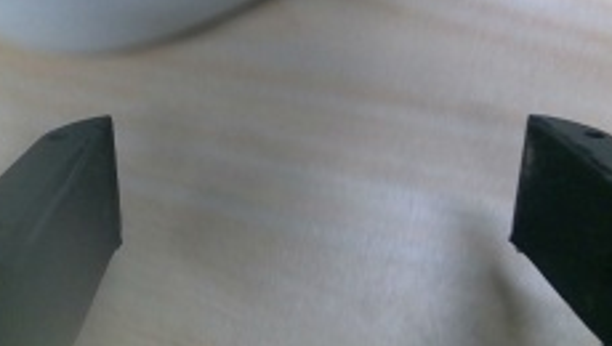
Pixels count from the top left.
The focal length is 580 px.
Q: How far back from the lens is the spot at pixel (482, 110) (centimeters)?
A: 14.1 cm.
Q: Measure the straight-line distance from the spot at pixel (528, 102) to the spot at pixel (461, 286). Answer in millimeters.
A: Approximately 48 mm.
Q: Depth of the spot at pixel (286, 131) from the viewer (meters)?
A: I'd say 0.139 m.
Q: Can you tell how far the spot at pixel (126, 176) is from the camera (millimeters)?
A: Close to 135 mm.
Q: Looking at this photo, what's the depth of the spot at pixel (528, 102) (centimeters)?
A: 14.1 cm from the camera.
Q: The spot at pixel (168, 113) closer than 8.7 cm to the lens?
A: Nope.
